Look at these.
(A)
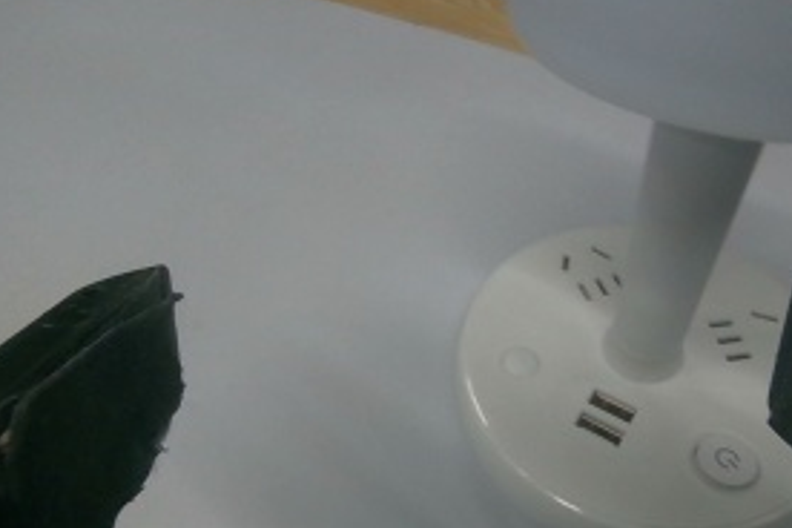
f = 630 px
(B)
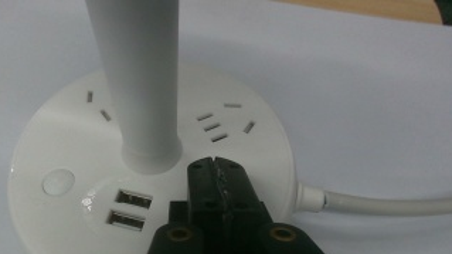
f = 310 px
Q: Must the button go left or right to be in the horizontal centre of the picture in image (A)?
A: left
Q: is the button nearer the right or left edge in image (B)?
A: left
